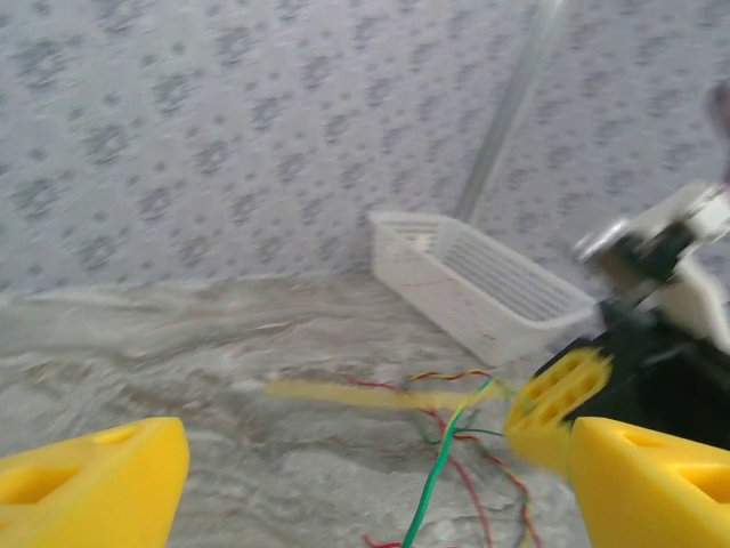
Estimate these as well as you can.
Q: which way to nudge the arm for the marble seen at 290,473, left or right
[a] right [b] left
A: [b]
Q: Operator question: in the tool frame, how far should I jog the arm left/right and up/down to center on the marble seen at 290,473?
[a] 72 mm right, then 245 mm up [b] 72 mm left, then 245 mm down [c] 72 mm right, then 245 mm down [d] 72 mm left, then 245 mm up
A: [b]
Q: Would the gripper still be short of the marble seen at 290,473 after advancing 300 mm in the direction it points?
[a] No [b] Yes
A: [a]
